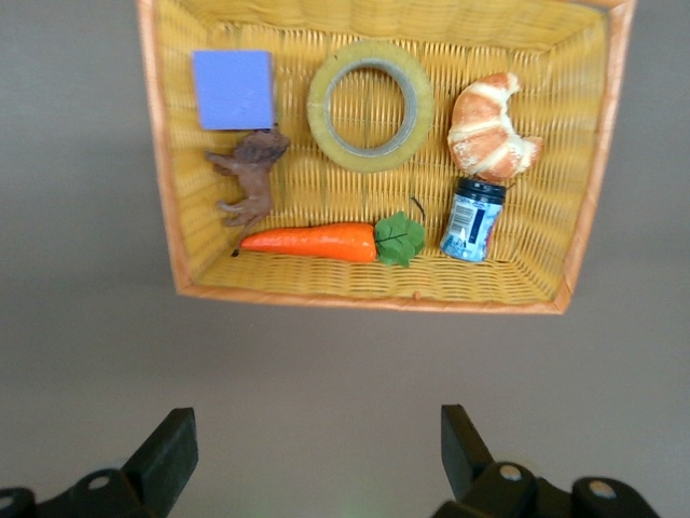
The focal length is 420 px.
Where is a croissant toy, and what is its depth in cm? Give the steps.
Location: (485, 145)
Edge pixels: (471, 84), (509, 177)
Size in the image = √((509 - 471)² + (177 - 84)²) = 100 px
True size ≈ 9.3 cm
Distance from the camera = focal length · true size / size in the image = 420 · 9.3 / 100 = 39.1 cm
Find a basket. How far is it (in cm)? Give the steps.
Location: (564, 48)
Edge pixels: (156, 156), (606, 156)
Size in the image = 606 - 156 = 450 px
True size ≈ 39.7 cm
Distance from the camera = focal length · true size / size in the image = 420 · 39.7 / 450 = 37.1 cm
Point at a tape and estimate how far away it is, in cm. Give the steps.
Location: (384, 56)
Edge pixels: (370, 41), (370, 172)
Size in the image = 172 - 41 = 131 px
True size ≈ 10.9 cm
Distance from the camera = focal length · true size / size in the image = 420 · 10.9 / 131 = 34.9 cm
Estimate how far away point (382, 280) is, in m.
0.439
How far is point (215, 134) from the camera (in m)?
0.407
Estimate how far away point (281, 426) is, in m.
0.540
